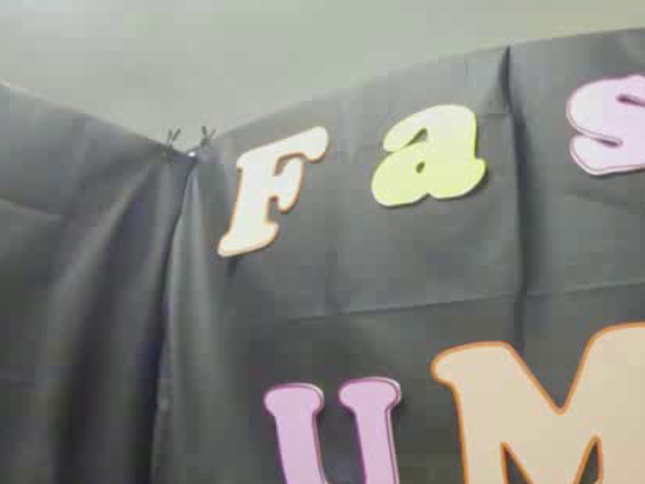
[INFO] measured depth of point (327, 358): 92 centimeters
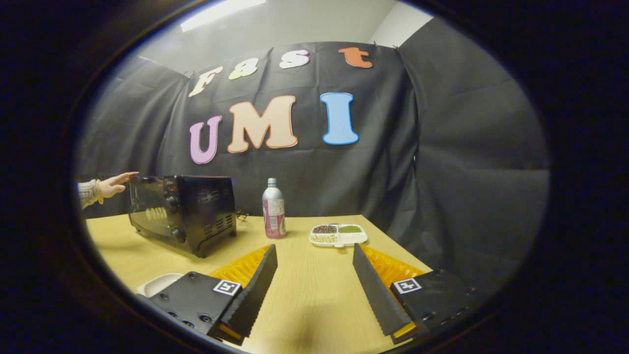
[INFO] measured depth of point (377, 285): 8 centimeters
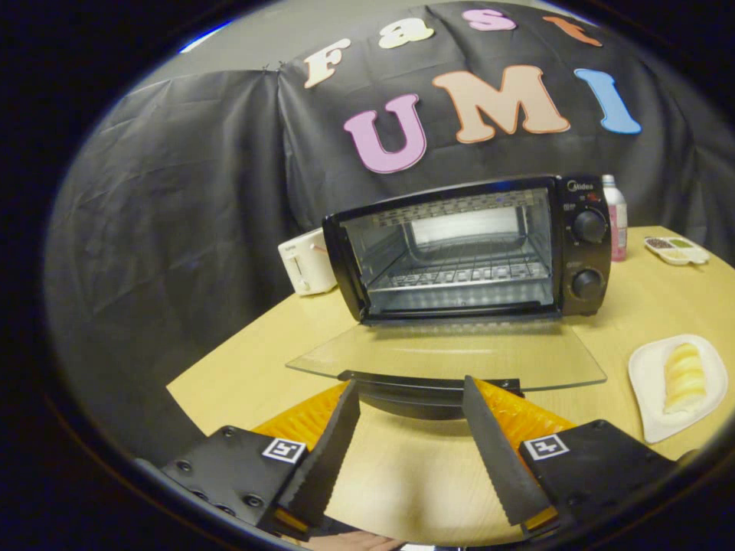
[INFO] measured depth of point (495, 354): 25 centimeters
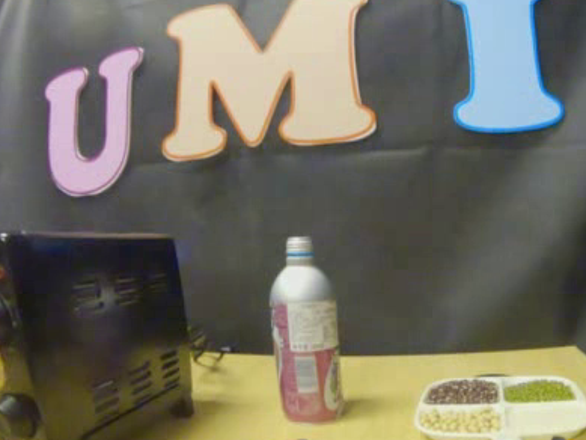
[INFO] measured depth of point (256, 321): 84 centimeters
